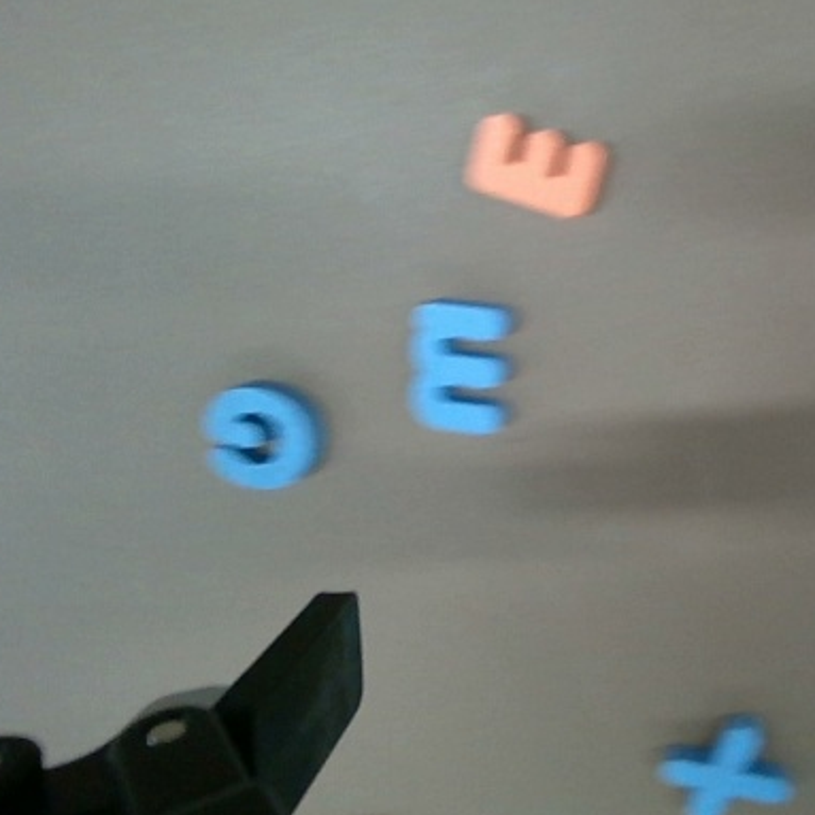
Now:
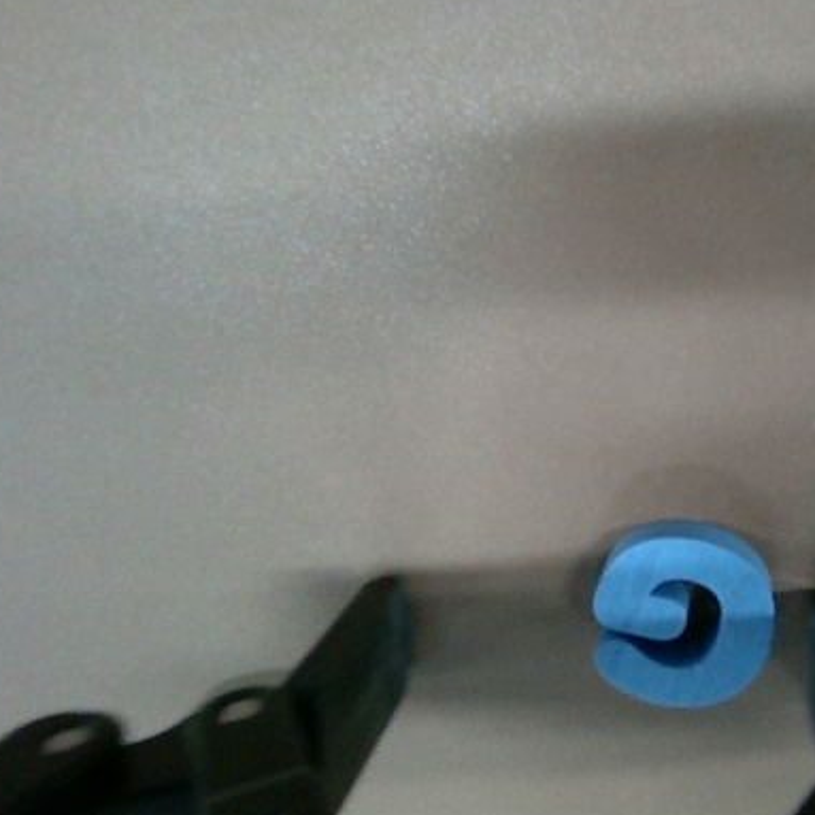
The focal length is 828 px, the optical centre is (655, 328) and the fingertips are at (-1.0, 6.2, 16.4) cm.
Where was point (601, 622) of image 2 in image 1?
[205, 438]
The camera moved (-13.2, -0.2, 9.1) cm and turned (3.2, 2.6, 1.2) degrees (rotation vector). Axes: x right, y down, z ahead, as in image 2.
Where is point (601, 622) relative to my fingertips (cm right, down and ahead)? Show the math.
In image 1: (205, 438)
Lens distortion: small
Without the rotation = (205, 438) rotated by (-3.2, -2.6, -1.2) degrees = (153, 499)
Parallax in x = 153 - 601 = -448 px
Pixels from centre = 153 - 655 = -502 px
Depth = (focal length × move right - pixels from centre × move ahead) / parallax = (828 × (-13.2) - (-502) × 9.1) / (-448) = (-10929.6 - (-4568.2)) / (-448) = -6361.4 / (-448) = 14.2 cm
Right of the camera = (x - centre x) × depth / focal length = (601 - 655) × 14.2 / 828 = -0.9 cm
Down from the camera = (y - centre y) × depth / focal length = (622 - 328) × 14.2 / 828 = 5.0 cm
Offset = (right, down, depth) - fingertips = (-0.9, 5.0, 14.2) - (-1.0, 6.2, 16.4) = (0.1, -1.2, -2.2) cm
Between the fingers? maybe
